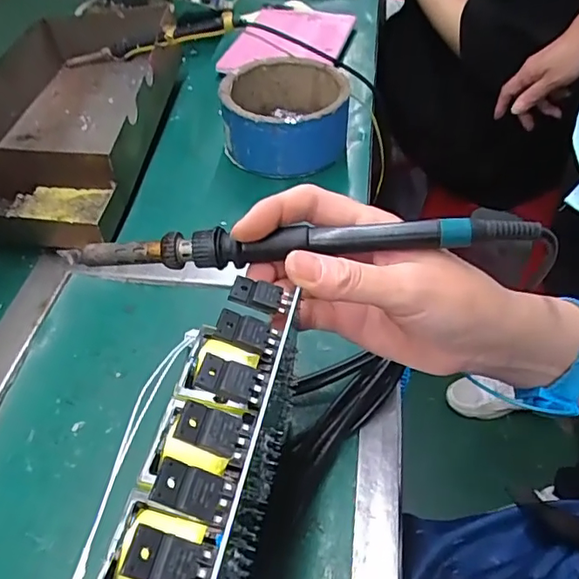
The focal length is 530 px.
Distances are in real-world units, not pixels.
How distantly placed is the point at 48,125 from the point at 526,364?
20.71 inches

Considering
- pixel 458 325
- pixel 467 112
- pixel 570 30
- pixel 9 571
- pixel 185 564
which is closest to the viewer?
pixel 185 564

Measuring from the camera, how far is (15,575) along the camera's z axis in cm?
29.1

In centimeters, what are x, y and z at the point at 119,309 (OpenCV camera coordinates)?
(-13.3, 1.5, 41.6)

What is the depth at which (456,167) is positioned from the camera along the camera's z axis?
101.1 centimetres

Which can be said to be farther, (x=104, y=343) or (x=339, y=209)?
(x=104, y=343)

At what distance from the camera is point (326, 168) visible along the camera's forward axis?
20.79 inches

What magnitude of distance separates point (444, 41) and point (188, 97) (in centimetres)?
51.4

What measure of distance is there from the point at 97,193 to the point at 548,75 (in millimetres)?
569

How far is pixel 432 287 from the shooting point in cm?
24.1

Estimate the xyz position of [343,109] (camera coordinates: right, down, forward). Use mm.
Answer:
(49, -166, 492)

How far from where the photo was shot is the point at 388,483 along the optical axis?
31.3cm

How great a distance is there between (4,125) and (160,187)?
0.20 metres

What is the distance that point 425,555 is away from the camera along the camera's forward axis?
424 mm

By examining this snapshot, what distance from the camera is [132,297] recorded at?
1.371ft

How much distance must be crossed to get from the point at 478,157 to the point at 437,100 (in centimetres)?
12.6

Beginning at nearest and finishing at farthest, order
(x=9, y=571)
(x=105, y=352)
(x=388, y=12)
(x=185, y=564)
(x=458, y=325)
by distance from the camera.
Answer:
(x=185, y=564), (x=458, y=325), (x=9, y=571), (x=105, y=352), (x=388, y=12)

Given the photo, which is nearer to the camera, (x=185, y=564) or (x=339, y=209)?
(x=185, y=564)

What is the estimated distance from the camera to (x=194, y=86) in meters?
0.65

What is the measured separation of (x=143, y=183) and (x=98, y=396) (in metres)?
0.22

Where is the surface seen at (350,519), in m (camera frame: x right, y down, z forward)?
(0.035, 0.132, 0.307)

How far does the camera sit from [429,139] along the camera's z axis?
1.01 m
